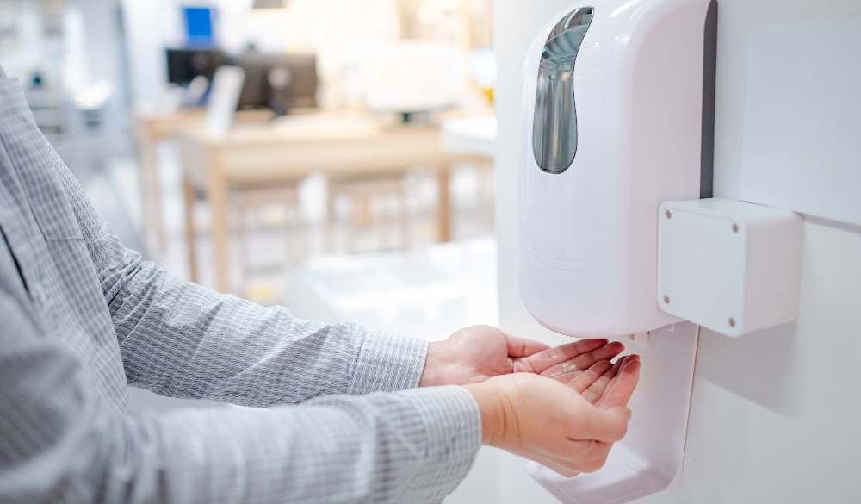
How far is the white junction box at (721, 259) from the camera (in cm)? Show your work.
Edge pixels: (657, 267), (801, 267)
Real size ≈ 10.1 cm
Size in the image = 801 - 657 = 144 px
Focal length ≈ 660 px
Distance = focal length · real size / size in the image = 660 · 10.1 / 144 = 46.3 cm
